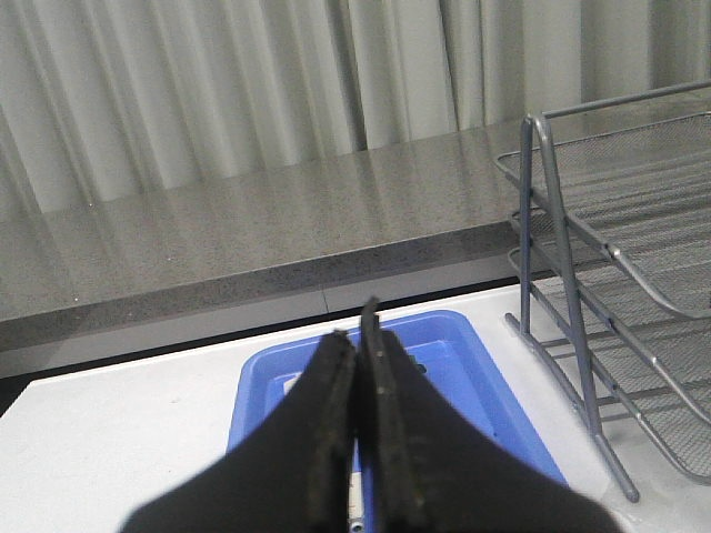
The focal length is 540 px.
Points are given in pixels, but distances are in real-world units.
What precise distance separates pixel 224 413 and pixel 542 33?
3.148 feet

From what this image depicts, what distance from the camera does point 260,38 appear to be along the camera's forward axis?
1.103m

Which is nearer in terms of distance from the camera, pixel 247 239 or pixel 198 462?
pixel 198 462

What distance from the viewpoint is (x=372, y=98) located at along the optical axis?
1.155 m

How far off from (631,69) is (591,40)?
100 mm

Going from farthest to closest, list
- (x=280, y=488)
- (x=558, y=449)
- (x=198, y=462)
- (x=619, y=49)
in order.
(x=619, y=49)
(x=198, y=462)
(x=558, y=449)
(x=280, y=488)

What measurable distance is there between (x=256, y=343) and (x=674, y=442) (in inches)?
18.78

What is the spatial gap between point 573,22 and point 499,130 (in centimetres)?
24.4

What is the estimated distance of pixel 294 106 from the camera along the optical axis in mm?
1173

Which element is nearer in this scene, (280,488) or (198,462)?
(280,488)

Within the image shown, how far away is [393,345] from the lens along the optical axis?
0.359ft

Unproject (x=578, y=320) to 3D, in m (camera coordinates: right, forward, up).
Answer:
(0.175, 0.432, -0.062)

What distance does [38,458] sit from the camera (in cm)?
58.3

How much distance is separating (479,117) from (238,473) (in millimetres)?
1194

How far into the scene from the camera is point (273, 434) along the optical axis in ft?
0.255

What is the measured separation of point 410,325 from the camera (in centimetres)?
63.8

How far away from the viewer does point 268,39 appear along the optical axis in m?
1.101

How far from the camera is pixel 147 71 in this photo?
3.752ft

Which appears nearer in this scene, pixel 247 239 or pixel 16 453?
pixel 16 453

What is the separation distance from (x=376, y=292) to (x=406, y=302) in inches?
1.75

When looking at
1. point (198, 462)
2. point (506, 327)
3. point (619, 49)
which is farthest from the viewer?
point (619, 49)

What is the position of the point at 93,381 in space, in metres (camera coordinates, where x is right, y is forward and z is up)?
(-0.338, 0.707, -0.180)

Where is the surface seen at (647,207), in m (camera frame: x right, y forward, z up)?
(0.285, 0.539, 0.034)
